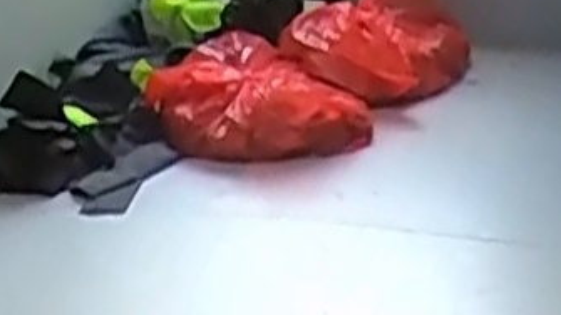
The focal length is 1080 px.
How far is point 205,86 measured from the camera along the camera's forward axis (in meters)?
1.245

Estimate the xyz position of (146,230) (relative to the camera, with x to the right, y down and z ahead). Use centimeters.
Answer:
(-13.2, 7.2, 108.2)

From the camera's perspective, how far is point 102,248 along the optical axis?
107.0 cm

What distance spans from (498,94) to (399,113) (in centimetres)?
11.8

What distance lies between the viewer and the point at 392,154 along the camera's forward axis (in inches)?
45.78

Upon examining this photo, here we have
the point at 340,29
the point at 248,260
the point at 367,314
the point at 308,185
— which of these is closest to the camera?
the point at 367,314

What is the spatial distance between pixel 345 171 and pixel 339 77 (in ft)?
0.685

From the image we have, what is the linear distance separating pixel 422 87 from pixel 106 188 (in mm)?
422

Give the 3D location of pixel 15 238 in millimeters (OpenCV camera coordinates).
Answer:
(-266, 82, 1107)

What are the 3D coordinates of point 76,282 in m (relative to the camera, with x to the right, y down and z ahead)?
(-0.192, 0.118, 1.032)

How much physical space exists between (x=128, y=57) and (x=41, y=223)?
31.9cm

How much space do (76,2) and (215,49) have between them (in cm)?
18.1

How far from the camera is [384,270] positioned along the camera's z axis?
93.9 cm

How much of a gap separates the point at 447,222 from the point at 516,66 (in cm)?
40.8

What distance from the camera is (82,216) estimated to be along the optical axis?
3.690ft

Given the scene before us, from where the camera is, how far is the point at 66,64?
1328mm

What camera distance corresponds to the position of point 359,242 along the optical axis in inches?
39.39

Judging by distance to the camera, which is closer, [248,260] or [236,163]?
[248,260]

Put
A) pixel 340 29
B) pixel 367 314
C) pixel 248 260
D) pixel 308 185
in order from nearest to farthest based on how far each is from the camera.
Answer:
pixel 367 314 → pixel 248 260 → pixel 308 185 → pixel 340 29

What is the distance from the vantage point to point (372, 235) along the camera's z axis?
1.007 m

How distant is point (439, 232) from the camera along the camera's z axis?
99.7cm

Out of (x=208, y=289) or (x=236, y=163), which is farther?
(x=236, y=163)

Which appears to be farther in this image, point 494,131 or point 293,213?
point 494,131
